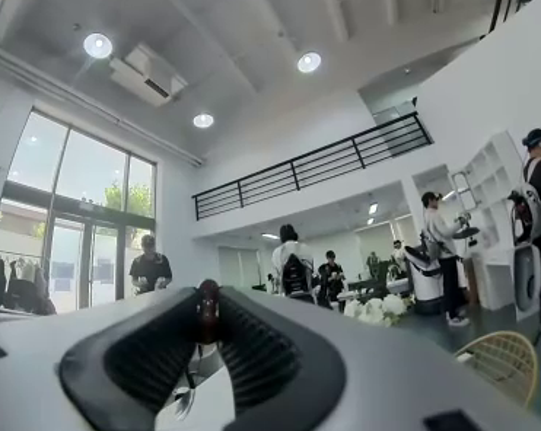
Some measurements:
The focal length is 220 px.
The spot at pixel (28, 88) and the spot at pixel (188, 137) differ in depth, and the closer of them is the spot at pixel (28, 88).
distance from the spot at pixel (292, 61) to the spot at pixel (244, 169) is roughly 11 ft
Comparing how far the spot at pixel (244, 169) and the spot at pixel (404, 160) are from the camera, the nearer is the spot at pixel (404, 160).
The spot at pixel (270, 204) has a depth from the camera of 18 ft.
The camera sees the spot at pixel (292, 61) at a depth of 18 ft.
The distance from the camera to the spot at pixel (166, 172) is 19 ft.
